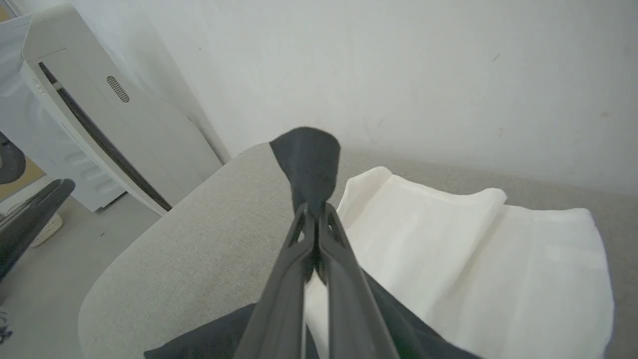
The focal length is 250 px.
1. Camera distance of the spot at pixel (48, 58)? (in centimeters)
That's 57.2 centimetres.
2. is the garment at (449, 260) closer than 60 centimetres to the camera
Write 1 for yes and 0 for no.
1
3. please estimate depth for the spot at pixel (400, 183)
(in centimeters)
The spot at pixel (400, 183) sits about 35.0 centimetres away.
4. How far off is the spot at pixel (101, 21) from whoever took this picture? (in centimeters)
The depth is 94.8 centimetres.
